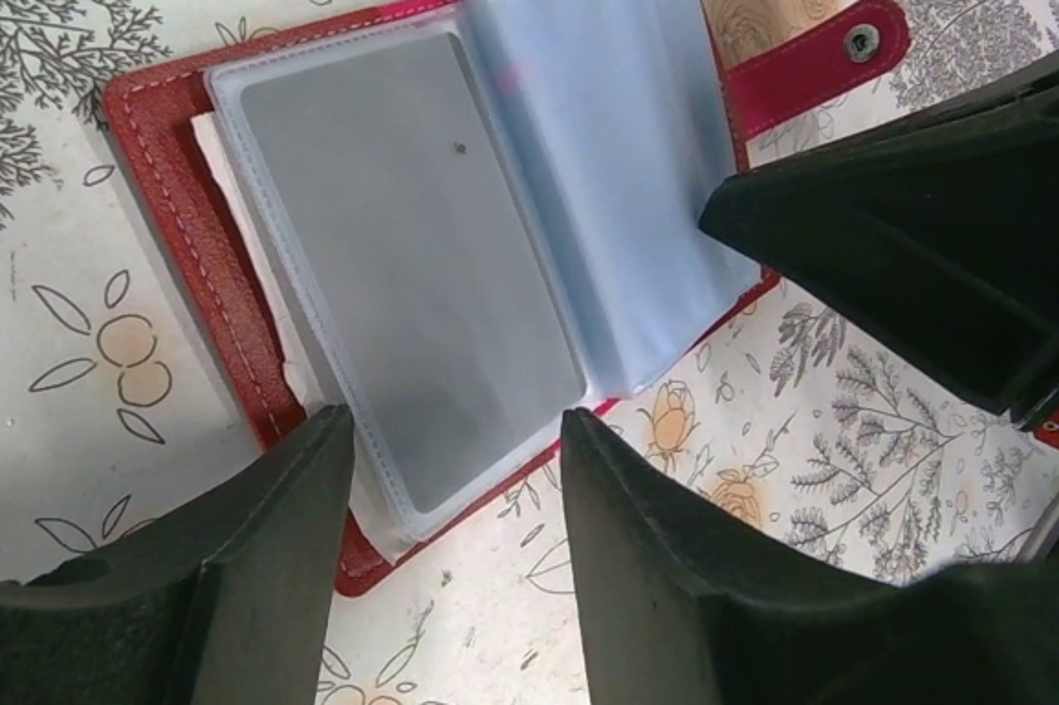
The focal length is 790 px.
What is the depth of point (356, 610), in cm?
15.6
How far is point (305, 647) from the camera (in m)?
0.105
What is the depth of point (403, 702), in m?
0.162
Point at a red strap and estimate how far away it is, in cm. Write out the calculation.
Location: (797, 75)
Endpoints: (802, 34), (834, 98)
Span in pixels = √((834 - 802)² + (98 - 34)²) = 72 px
Real span ≈ 1.9 cm
Distance from the camera = focal length × real span / span in pixels = 790 × 1.9 / 72 = 20.8 cm
